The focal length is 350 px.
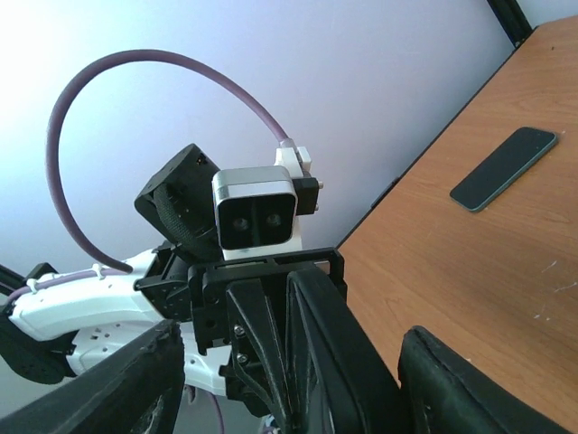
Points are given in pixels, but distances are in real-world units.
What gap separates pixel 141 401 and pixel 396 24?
30.05 inches

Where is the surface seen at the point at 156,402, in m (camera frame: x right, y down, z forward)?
(-0.031, 0.044, 0.083)

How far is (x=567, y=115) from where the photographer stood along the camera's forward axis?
48.6 cm

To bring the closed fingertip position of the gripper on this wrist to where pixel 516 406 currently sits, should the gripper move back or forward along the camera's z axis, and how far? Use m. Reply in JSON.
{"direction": "back", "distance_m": 0.037}

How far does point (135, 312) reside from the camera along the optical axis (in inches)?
13.73

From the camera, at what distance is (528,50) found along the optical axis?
2.117 ft

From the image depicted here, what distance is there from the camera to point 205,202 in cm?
26.5

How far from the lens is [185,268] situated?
12.52 inches

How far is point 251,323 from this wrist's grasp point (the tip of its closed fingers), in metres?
0.091

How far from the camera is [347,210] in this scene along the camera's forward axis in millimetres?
769

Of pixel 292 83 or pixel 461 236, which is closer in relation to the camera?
pixel 461 236

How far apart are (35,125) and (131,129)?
0.481ft

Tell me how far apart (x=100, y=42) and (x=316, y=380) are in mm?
656

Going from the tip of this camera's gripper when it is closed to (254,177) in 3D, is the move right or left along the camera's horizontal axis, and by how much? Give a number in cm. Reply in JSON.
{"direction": "left", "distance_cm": 1.9}

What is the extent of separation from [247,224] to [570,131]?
1.637 ft

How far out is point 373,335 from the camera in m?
0.497

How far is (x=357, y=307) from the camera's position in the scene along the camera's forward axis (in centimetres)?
55.6

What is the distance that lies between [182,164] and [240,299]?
115mm

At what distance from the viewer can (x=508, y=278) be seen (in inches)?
15.86

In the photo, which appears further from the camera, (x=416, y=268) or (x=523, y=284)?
(x=416, y=268)

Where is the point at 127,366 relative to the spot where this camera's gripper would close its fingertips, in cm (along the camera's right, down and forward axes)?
(-3.3, -0.3, -2.6)

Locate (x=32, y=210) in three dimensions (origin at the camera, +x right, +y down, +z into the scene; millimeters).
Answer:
(-446, -9, 610)

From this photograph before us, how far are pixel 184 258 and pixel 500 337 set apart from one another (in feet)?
1.095

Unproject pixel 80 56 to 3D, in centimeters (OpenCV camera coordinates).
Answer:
(-33.1, -25.2, 55.6)

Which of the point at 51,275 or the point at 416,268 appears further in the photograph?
the point at 416,268

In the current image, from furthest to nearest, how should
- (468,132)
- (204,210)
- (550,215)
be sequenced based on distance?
(468,132) → (550,215) → (204,210)

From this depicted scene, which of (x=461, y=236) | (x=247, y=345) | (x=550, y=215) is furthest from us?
(x=461, y=236)
